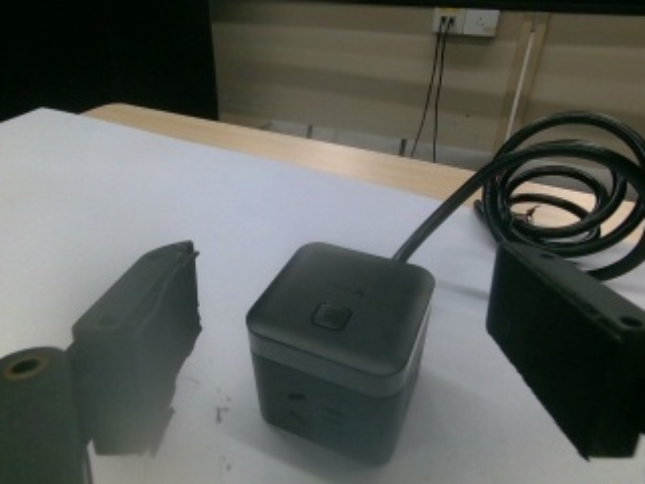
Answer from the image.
I'd like the distance from the camera to pixel column 404, row 152. Answer in inches. Round it. -> 60
Tell me the distance between the camera and pixel column 226, row 51. Answer in inches. Round it. -> 62
Which is nearer to the camera, would you say: pixel column 152, row 357 or pixel column 547, row 132? -> pixel column 152, row 357
